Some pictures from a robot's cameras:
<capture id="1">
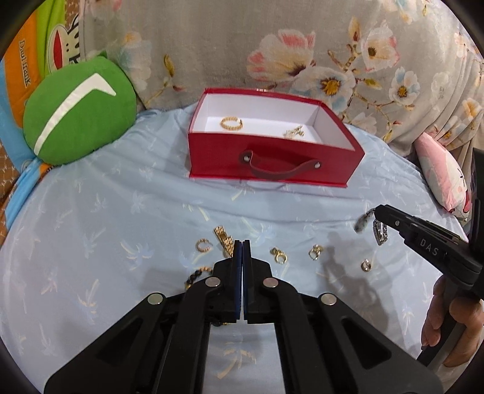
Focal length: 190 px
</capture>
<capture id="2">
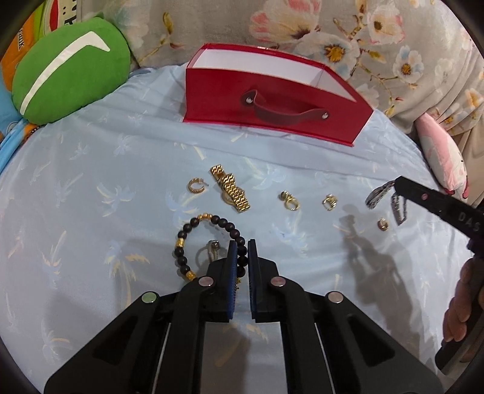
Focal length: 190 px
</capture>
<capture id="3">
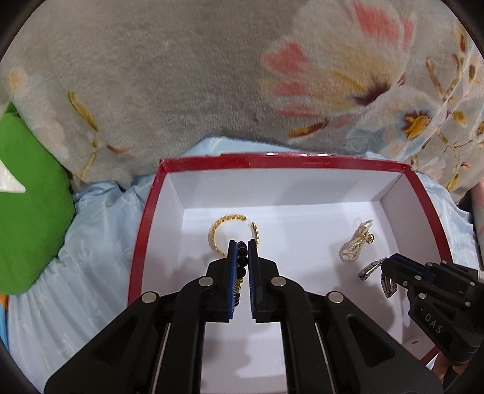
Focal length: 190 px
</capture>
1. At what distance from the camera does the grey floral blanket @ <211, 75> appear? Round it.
Approx. 16 cm
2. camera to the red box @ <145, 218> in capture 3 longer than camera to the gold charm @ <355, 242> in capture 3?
Nope
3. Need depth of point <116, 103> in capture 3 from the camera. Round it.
Approx. 15 cm
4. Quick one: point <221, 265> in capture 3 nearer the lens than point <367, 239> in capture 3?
Yep
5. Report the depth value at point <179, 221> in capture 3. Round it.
Approx. 22 cm
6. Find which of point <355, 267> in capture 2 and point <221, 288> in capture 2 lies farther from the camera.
Point <355, 267> in capture 2
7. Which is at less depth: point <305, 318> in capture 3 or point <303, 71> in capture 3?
Point <305, 318> in capture 3
